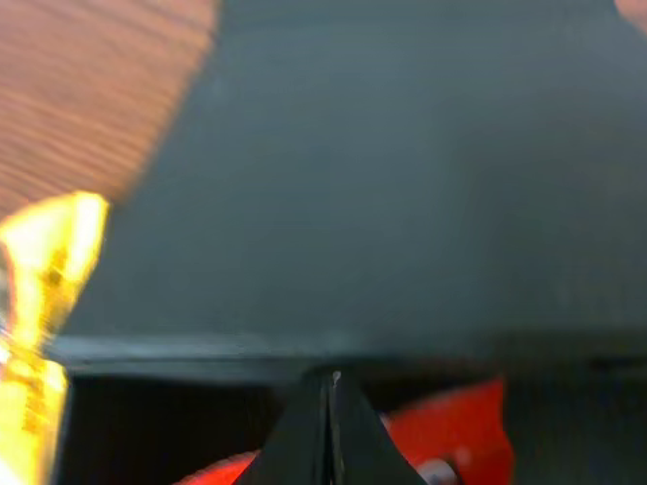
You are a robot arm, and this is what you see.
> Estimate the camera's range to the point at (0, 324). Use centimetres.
~14.7 centimetres
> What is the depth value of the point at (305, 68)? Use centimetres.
~21.1 centimetres
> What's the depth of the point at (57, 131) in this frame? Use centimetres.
~21.6 centimetres
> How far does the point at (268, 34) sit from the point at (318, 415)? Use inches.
~8.0 inches
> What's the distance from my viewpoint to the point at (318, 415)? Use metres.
~0.074 metres
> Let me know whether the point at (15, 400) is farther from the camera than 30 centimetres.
no
